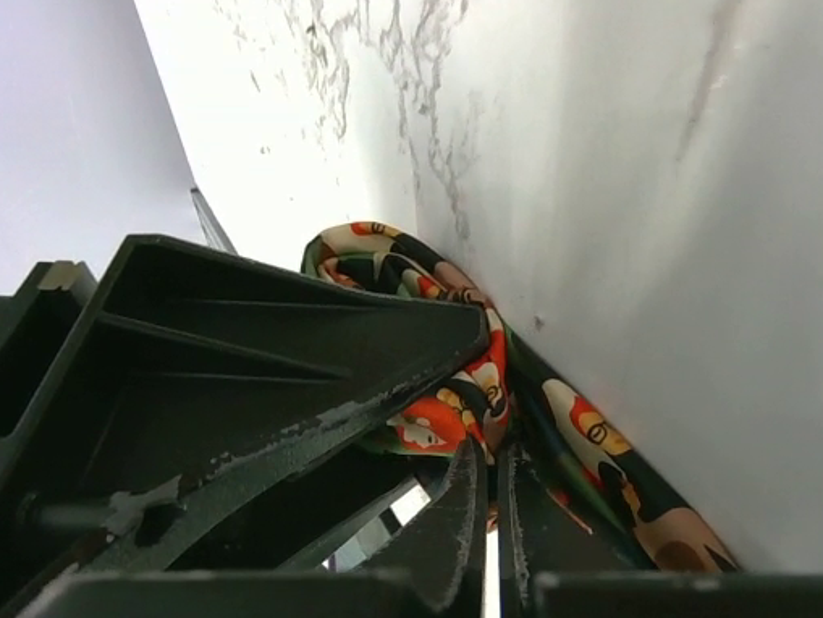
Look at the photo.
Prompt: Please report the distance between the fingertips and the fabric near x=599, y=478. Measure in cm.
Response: Approx. 3.1 cm

